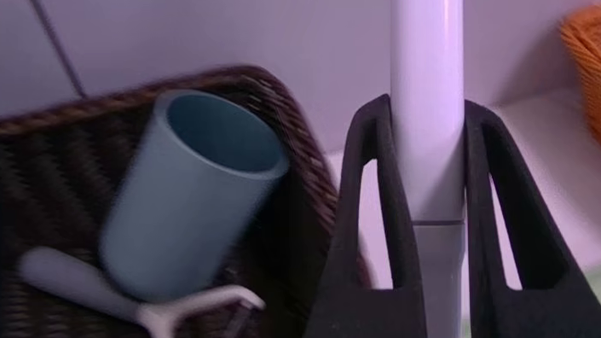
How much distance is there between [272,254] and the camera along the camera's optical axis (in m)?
0.36

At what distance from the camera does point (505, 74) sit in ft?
1.39

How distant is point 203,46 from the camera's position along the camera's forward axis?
330 millimetres

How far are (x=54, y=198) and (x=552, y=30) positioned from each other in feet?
1.21

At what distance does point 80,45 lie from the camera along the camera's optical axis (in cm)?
30.9

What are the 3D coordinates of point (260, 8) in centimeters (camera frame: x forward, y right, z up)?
(32.0, -2.2, 9.4)

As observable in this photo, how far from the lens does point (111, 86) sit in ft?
1.10

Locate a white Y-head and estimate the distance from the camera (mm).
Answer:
(141,310), 326 mm

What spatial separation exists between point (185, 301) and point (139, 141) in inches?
3.92

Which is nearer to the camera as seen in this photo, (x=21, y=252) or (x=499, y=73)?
(x=21, y=252)

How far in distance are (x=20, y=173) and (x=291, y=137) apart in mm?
158

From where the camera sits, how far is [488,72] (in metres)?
0.42

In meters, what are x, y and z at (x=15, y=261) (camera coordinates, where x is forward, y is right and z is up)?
(0.372, -0.174, -0.056)

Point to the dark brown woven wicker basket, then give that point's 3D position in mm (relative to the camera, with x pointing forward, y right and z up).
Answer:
(60, 331), at (347, -137, -93)

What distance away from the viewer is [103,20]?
0.30 meters

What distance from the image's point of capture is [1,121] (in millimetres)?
326

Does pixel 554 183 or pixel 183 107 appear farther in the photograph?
pixel 554 183

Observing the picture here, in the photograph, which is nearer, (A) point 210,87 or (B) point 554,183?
(A) point 210,87

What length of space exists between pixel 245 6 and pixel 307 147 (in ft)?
0.30
